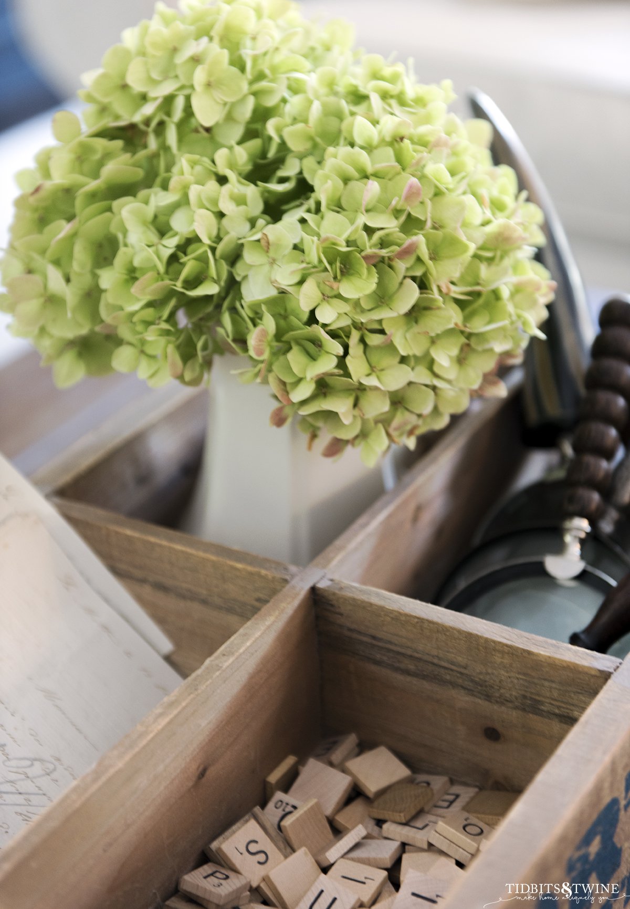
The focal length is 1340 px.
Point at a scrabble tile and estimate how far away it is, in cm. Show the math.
Location: (251, 847)
Edge pixels: (206, 850), (288, 847)
Size in the image = sqrt((288 - 206)^2 + (850 - 847)^2) = 82 px
True size: about 2.5 cm
Depth = focal length * true size / size in the image = 1340 * 2.5 / 82 = 40.9 cm
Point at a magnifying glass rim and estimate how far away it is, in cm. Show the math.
Location: (516, 574)
Edge pixels: (440, 604), (612, 578)
Size in the image = sqrt((612 - 440)^2 + (604 - 578)^2) = 174 px
True size: about 6.3 cm
Depth = focal length * true size / size in the image = 1340 * 6.3 / 174 = 48.5 cm
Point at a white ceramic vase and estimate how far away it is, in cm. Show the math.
Location: (273, 478)
Edge pixels: (207, 429), (344, 529)
Size in the image = sqrt((344 - 207)^2 + (529 - 429)^2) = 170 px
True size: about 6.5 cm
Depth = focal length * true size / size in the image = 1340 * 6.5 / 170 = 51.2 cm
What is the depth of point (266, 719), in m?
0.44
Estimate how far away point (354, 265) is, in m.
0.43
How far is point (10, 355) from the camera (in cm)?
72.2
